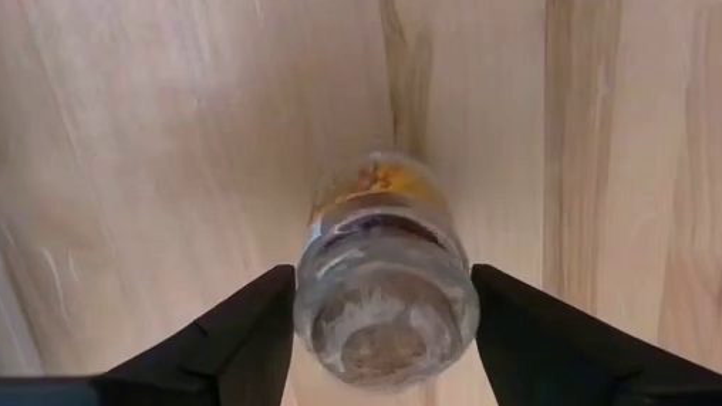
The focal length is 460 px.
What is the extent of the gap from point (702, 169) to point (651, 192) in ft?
0.06

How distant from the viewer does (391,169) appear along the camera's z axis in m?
0.13

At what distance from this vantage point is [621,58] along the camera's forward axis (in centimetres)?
14.2

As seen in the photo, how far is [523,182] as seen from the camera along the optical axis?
150 mm

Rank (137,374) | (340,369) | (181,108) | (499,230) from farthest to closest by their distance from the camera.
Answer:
1. (499,230)
2. (181,108)
3. (340,369)
4. (137,374)

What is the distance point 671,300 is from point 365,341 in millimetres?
144

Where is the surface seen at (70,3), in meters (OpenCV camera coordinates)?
(-0.075, -0.052, 0.116)

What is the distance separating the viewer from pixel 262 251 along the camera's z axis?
0.14m

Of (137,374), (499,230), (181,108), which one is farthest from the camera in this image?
(499,230)

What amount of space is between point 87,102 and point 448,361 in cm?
11.5

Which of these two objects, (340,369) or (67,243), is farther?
(67,243)

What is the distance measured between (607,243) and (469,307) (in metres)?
0.10

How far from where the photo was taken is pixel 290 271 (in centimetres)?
10.4

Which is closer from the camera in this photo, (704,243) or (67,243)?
(67,243)

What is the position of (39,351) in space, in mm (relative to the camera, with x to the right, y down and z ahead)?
(-107, 49, 145)

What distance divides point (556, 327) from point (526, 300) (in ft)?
0.04

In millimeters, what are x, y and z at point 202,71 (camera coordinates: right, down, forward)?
(-44, -36, 126)

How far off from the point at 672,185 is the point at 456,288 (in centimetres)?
11.3

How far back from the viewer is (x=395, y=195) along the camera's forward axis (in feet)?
0.35

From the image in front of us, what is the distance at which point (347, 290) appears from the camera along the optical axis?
8.8 centimetres

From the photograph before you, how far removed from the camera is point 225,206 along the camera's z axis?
139 mm

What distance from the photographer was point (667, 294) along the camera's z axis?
174mm

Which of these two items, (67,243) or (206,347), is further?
(67,243)
